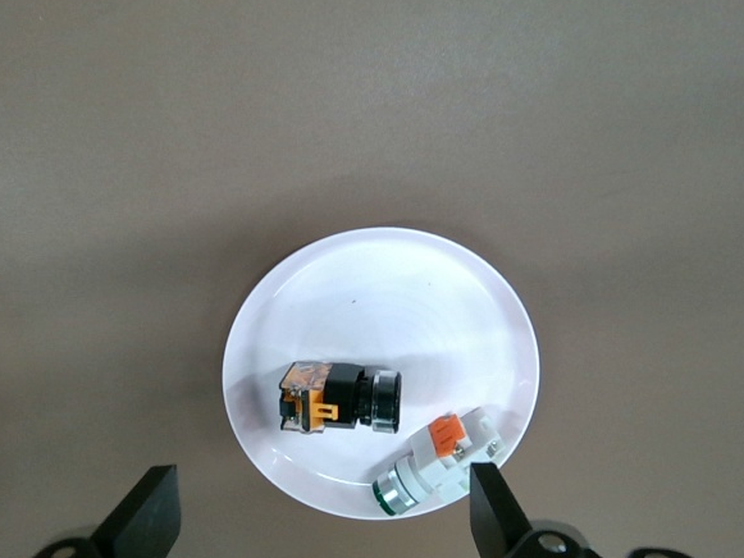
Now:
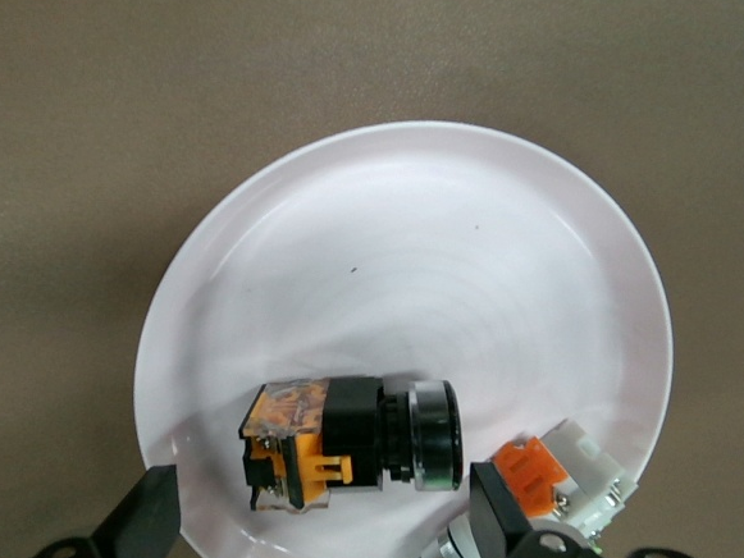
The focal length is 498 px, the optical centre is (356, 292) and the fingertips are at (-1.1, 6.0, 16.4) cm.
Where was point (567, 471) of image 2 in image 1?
[467, 434]
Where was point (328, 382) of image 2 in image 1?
[331, 364]
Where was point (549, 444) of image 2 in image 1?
[464, 420]
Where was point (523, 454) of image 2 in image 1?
[446, 423]
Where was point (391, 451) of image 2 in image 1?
[360, 406]
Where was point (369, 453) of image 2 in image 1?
[348, 405]
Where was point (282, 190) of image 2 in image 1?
[317, 254]
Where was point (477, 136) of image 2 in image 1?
[428, 238]
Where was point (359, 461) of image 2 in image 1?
[342, 409]
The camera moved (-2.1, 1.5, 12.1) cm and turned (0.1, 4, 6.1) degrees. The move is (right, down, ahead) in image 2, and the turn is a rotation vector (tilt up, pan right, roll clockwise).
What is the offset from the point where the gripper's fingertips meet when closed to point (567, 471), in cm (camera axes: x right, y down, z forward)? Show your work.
In image 1: (467, 434)
Lens distortion: small
Corrected for the turn = (467, 434) rotated by (-0.1, -4, -6.1) degrees = (445, 422)
Parallax in x = 445 - 567 = -122 px
Pixels from centre = 445 - 356 = 89 px
Depth = (focal length × move right - pixels from centre × move ahead) / parallax = (498 × (-2.1) - 89 × 12.1) / (-122) = (-1045.8 - 1076.9) / (-122) = -2122.7 / (-122) = 17.4 cm
Right of the camera = (x - centre x) × depth / focal length = (567 - 356) × 17.4 / 498 = 7.4 cm
Down from the camera = (y - centre y) × depth / focal length = (471 - 292) × 17.4 / 498 = 6.3 cm
Offset = (right, down, depth) - fingertips = (7.4, 6.3, 17.4) - (-1.1, 6.0, 16.4) = (8.5, 0.3, 1.0) cm
Between the fingers? no
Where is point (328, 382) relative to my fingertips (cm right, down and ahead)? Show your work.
In image 1: (331, 364)
Lens distortion: small
Corrected for the turn = (331, 364) rotated by (-0.1, -4, -6.1) degrees = (304, 369)
Parallax in x = 304 - 328 = -24 px
Pixels from centre = 304 - 356 = -52 px
Depth = (focal length × move right - pixels from centre × move ahead) / parallax = (498 × (-2.1) - (-52) × 12.1) / (-24) = (-1045.8 - (-629.2)) / (-24) = -416.6 / (-24) = 17.4 cm
Right of the camera = (x - centre x) × depth / focal length = (328 - 356) × 17.4 / 498 = -1.0 cm
Down from the camera = (y - centre y) × depth / focal length = (382 - 292) × 17.4 / 498 = 3.1 cm
Offset = (right, down, depth) - fingertips = (-1.0, 3.1, 17.4) - (-1.1, 6.0, 16.4) = (0.1, -2.9, 1.0) cm
Between the fingers? no
